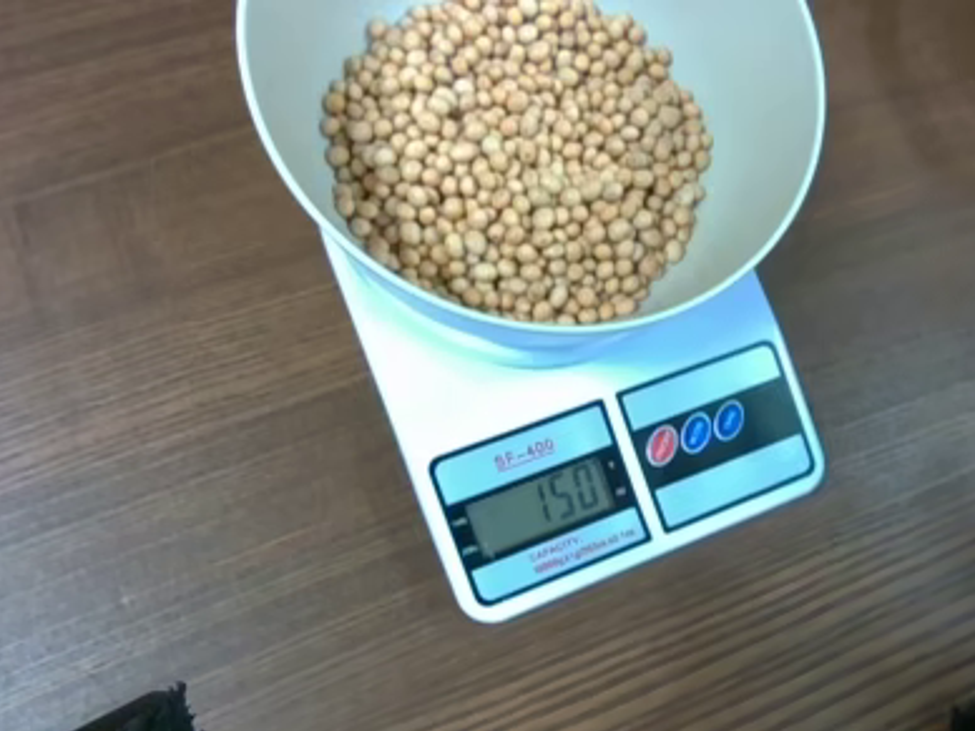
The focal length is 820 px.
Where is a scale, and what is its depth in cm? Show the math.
Location: (589, 463)
Edges: (397, 437), (768, 302)
Span in pixels = √((768 − 397)² + (437 − 302)²) = 395 px
Real span ≈ 15.1 cm
Distance = focal length × real span ÷ span in pixels = 820 × 15.1 ÷ 395 = 31.3 cm
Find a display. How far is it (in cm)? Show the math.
Location: (556, 501)
Edges: (476, 532), (607, 481)
Span in pixels = √((607 − 476)² + (532 − 481)²) = 141 px
Real span ≈ 5.1 cm
Distance = focal length × real span ÷ span in pixels = 820 × 5.1 ÷ 141 = 29.7 cm
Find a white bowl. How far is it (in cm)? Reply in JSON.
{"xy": [747, 48], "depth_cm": 27.2}
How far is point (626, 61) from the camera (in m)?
0.295
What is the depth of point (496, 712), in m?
0.297
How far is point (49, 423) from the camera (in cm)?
28.2
